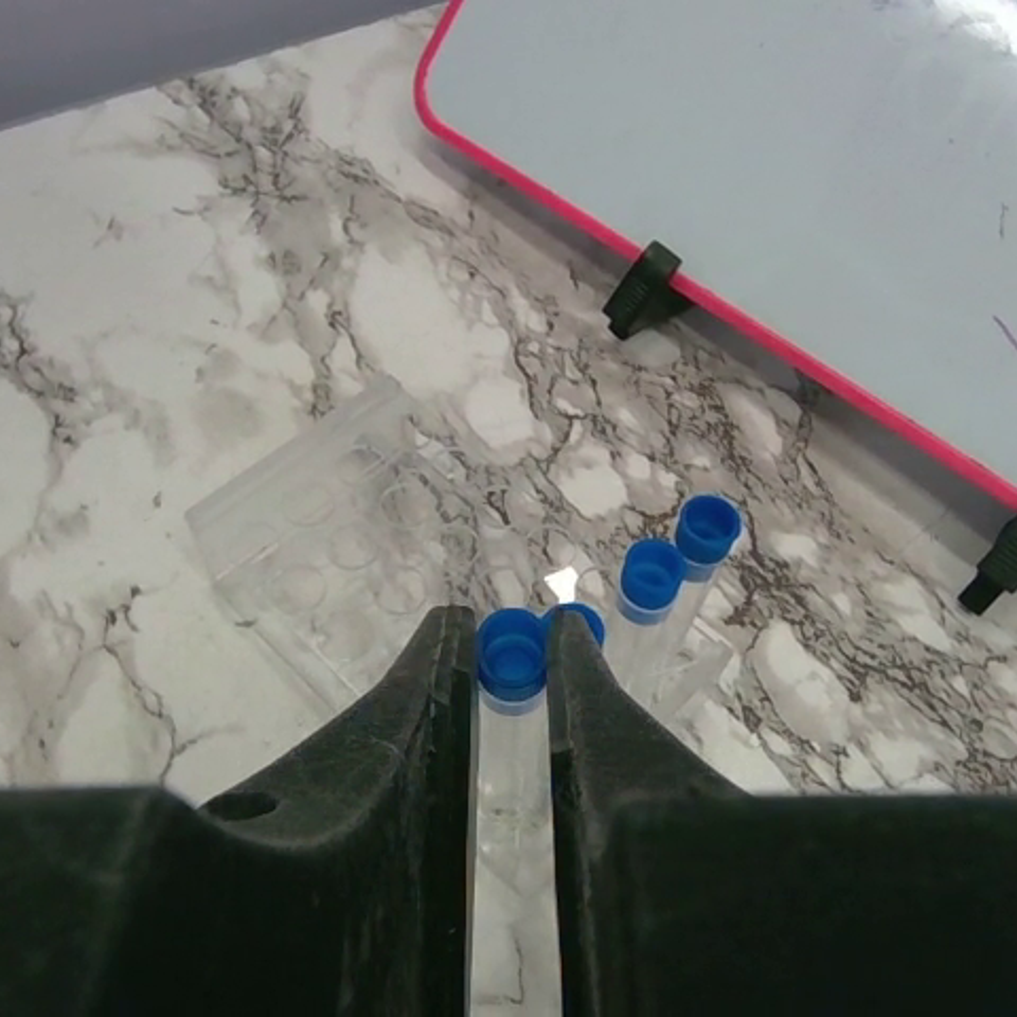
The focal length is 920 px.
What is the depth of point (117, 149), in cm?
38.9
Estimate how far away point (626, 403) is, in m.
0.33
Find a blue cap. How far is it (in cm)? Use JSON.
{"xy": [708, 530], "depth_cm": 19.5}
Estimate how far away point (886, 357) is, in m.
0.29
